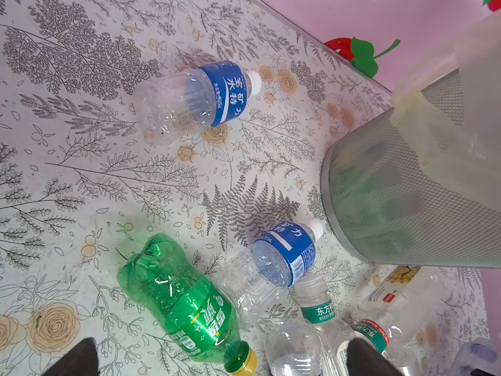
[request] If you tore the picture into two strips with a vertical tear separating the whole green bottle at pixel (x=160, y=281) from the green-printed label at pixel (x=317, y=314), which strip would the green-printed label at pixel (x=317, y=314) be on, the left or right strip?
1. left
2. right
[reply] 2
[request] Would shifting the whole green bottle at pixel (x=160, y=281) to the left, in the camera's view, reduce its clearance from the green-printed label at pixel (x=317, y=314)?
1. yes
2. no
[reply] 2
[request] If pixels are streamed from the bottom row upward, does the whole green bottle at pixel (x=160, y=281) arrive before the blue-labelled bottle at pixel (x=185, y=102)?
1. no
2. yes
[reply] 2
[request] In a Cartesian frame with y pointing up over the image, would subtracting the y of the green-printed label at pixel (x=317, y=314) from the y of the blue-labelled bottle at pixel (x=185, y=102) give a negative or positive number?
1. negative
2. positive
[reply] 2
